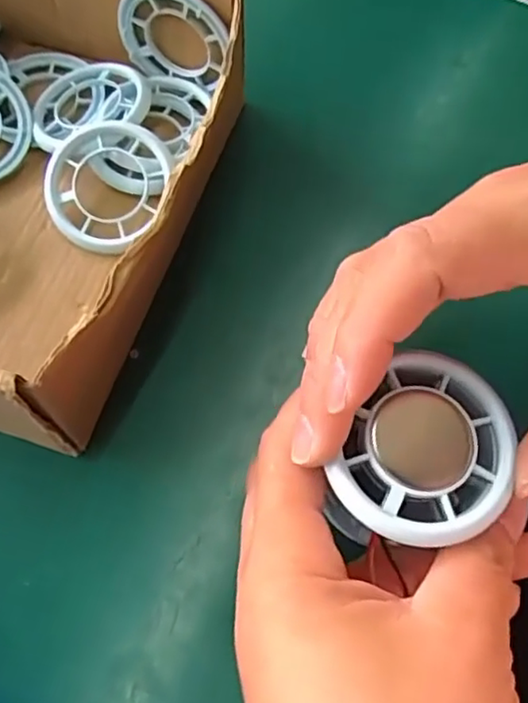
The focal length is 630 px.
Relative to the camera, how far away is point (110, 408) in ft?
0.805

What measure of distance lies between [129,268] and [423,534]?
117 millimetres

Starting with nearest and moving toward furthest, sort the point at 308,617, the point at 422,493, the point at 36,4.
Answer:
1. the point at 308,617
2. the point at 422,493
3. the point at 36,4

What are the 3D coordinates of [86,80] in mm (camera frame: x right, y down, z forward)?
(-85, -130, 293)

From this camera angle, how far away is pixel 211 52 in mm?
275

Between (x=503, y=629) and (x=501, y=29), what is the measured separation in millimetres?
341

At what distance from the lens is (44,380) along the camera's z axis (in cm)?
17.8

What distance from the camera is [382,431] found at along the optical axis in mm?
187

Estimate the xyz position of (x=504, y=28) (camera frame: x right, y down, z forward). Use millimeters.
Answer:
(143, -192, 363)

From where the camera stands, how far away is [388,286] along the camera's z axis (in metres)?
0.153

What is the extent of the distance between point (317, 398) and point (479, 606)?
6.6cm

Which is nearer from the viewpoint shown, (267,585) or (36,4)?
(267,585)

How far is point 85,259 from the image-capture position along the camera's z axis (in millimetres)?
268

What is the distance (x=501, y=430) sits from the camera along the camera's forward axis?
0.616 feet

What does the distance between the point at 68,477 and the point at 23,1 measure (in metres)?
0.226

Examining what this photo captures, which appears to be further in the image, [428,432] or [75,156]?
[75,156]

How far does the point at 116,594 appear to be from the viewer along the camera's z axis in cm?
22.4

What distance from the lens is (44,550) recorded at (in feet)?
0.744

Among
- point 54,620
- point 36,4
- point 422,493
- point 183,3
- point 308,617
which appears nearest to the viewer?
point 308,617

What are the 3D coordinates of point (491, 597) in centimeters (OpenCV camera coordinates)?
(5.9, 6.4, 16.7)

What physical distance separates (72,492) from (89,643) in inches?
2.03

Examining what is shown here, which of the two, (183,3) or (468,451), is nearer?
(468,451)

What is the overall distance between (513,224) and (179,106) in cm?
19.2
